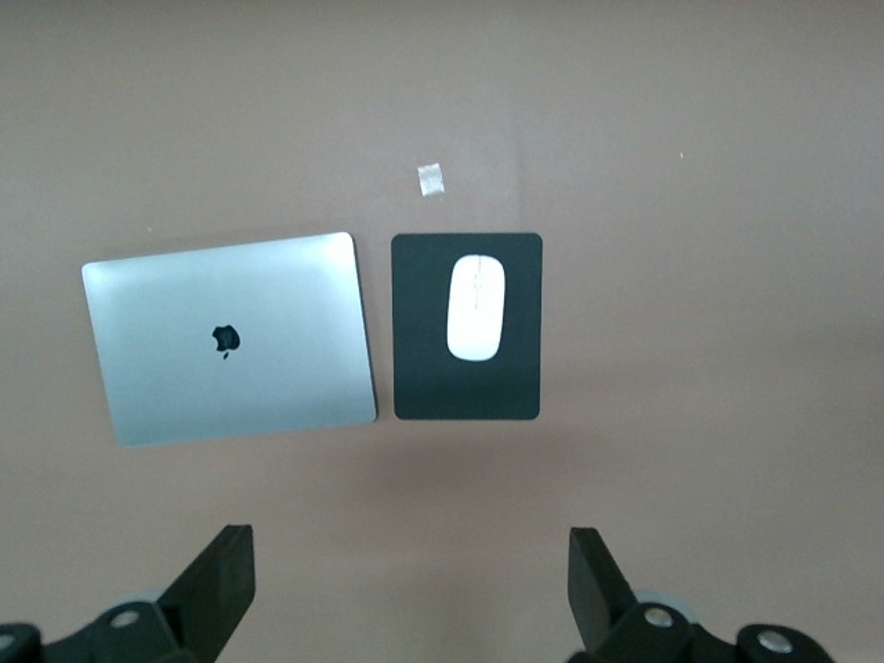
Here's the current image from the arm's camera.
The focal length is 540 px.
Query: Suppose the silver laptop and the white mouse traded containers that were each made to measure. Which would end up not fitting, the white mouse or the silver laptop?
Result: the silver laptop
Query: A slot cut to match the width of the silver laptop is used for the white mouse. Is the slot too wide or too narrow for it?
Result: too wide
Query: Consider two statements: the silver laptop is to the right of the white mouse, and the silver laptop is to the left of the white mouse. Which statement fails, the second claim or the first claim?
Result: the first claim
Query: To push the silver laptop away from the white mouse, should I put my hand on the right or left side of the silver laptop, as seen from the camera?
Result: right
